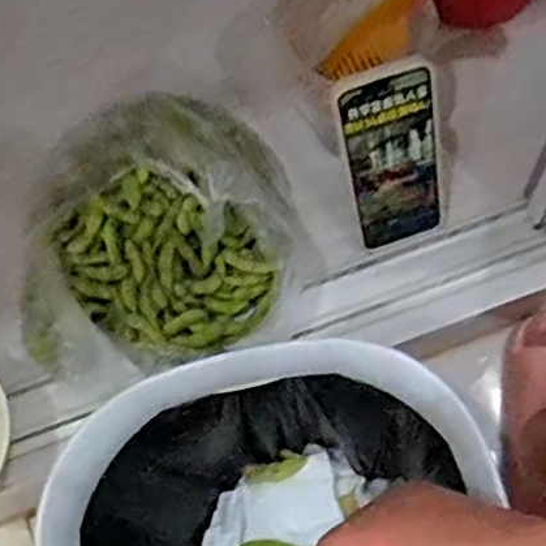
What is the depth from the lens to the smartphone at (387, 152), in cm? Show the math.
Edges: (380, 65), (419, 235)
Real size across the view ~ 13.9 cm
Size in the image = sqrt((419 - 380)**2 + (235 - 65)**2) = 174 px
Focal length ~ 750 px
Distance from the camera = focal length * real size / size in the image = 750 * 13.9 / 174 = 59.9 cm
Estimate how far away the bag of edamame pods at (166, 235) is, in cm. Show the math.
Edges: (28, 247), (311, 247)
Real size across the view ~ 23.2 cm
Size in the image = 311 - 28 = 283 px
Distance from the camera = focal length * real size / size in the image = 750 * 23.2 / 283 = 61.5 cm
